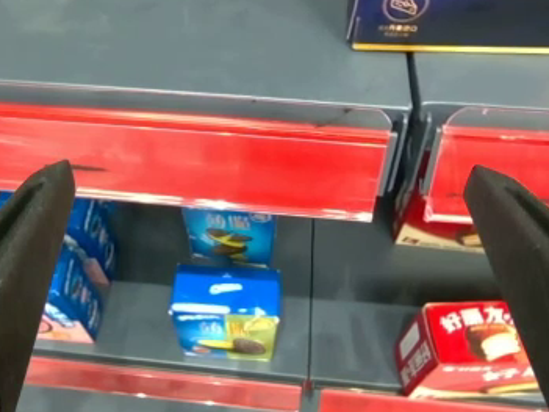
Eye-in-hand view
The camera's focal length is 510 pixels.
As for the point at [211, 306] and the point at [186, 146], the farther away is the point at [211, 306].
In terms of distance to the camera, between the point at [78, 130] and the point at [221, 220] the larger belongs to the point at [221, 220].
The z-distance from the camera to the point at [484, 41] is 8.2 inches.
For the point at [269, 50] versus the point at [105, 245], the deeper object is the point at [105, 245].
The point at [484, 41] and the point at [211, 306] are 12.5 inches apart.
